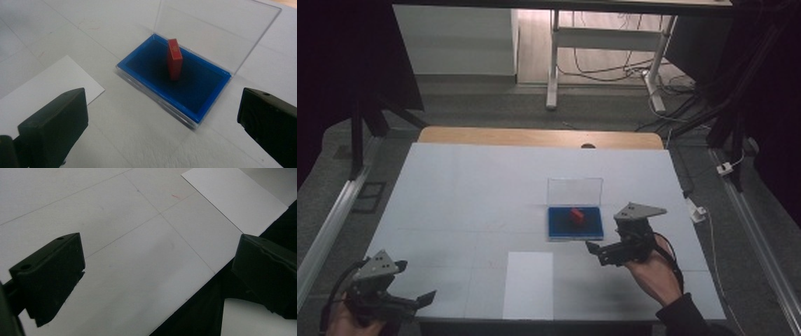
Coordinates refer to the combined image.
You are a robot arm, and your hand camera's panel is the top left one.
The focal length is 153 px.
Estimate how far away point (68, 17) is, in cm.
31.5
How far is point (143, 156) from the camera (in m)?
0.17
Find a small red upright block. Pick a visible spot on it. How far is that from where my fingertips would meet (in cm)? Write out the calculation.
Where the fingertips would meet: pixel (160, 92), depth ~ 11.2 cm
Small red upright block: pixel (174, 59), depth ~ 16.4 cm
Ahead = object depth - fingertip depth = 16.4 - 11.2 = 5.2 cm
Right of the fingertips ~ 1.9 cm
Down from the fingertips ~ -3.3 cm
Total distance = sqrt(ahead**2 + right**2 + down**2) = sqrt(5.2**2 + 1.9**2 + (-3.3)**2) = 6.4 cm
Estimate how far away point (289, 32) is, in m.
0.25
